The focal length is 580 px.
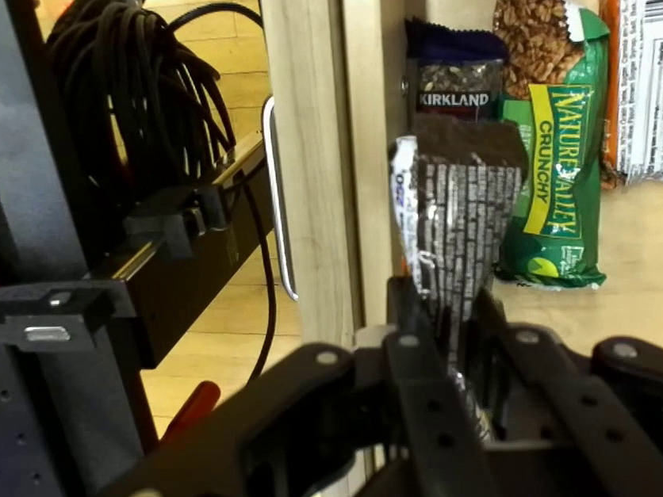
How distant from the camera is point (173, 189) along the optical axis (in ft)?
1.00

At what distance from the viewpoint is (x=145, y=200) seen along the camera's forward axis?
0.971 feet

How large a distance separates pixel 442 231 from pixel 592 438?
0.06 meters

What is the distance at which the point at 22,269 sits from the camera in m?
0.26

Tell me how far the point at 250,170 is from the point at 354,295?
0.732 feet

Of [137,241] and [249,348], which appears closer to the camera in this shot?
[137,241]

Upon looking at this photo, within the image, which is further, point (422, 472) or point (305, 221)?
point (305, 221)

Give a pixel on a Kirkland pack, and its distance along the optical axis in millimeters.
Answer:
[455,72], 247 millimeters

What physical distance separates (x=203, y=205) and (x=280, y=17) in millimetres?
146

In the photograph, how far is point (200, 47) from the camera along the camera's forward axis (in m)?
1.00

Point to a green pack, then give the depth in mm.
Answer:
(558, 179), 244 mm

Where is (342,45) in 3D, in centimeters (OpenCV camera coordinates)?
(0.3, -6.5, 18.4)

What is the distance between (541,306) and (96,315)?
0.22 m

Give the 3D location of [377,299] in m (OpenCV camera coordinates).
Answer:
(0.017, 0.019, 0.219)

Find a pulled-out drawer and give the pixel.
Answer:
(371, 93)

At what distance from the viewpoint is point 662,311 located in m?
0.29

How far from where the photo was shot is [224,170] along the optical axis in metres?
0.36

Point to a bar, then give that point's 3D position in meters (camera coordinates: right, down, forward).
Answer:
(461, 219), at (0.031, -0.007, 0.139)

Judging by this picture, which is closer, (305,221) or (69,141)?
(305,221)

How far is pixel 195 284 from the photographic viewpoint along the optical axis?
0.52 m

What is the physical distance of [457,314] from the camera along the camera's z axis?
5.86 inches
